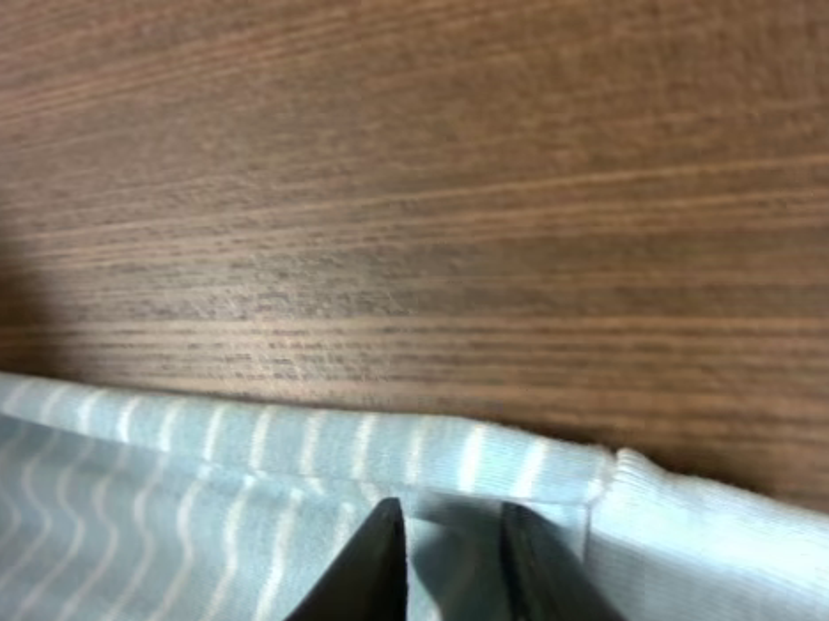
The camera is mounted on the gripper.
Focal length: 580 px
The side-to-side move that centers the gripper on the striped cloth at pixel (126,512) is seventy-seven millimetres left.
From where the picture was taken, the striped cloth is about one hundred twenty-eight millimetres away.
